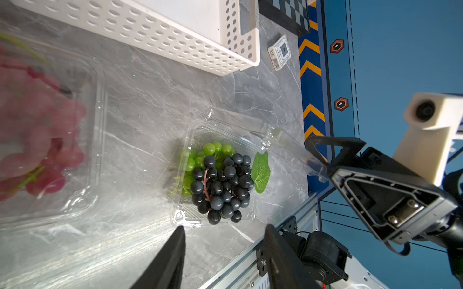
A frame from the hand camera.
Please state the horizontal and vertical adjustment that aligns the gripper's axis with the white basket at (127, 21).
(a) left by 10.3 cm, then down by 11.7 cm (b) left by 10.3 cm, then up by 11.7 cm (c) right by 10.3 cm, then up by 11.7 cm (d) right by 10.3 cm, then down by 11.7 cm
(b) left by 10.3 cm, then up by 11.7 cm
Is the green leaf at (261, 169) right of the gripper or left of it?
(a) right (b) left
(a) right
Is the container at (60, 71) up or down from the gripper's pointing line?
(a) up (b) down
(a) up
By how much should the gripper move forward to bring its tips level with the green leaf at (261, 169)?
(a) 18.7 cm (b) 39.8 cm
(a) 18.7 cm
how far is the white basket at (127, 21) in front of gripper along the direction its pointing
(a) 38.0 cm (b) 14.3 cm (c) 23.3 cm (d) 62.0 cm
(b) 14.3 cm
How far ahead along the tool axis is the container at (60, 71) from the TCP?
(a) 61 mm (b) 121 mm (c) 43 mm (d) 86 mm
(b) 121 mm
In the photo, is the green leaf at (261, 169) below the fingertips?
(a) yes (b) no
(b) no
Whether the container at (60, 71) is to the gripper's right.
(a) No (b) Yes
(a) No
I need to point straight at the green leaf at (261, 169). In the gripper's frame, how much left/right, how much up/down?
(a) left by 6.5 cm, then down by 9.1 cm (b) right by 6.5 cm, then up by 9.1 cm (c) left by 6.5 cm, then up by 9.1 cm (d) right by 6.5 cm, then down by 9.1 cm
(d) right by 6.5 cm, then down by 9.1 cm
